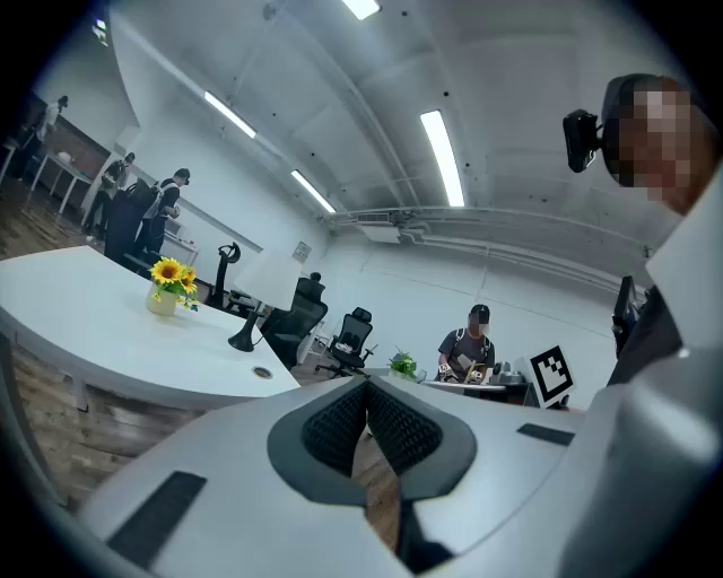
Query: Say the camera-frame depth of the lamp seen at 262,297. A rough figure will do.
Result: Around 0.5 m.
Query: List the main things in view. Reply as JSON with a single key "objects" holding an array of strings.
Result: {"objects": ["gripper jaws", "white tables", "sunflowers in a pot", "table lamp", "office chairs", "green plant", "people", "black and white square marker", "ceiling lights"]}
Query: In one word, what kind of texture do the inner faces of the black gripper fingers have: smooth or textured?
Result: Textured
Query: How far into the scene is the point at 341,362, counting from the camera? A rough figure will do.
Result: The point at 341,362 sits about 2.3 m away.
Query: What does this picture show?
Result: A wide fisheye view from a gripper in a bright white room, with several people working, white tables, a lamp, flowers and black office chairs.
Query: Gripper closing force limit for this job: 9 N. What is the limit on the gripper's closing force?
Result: 9 N
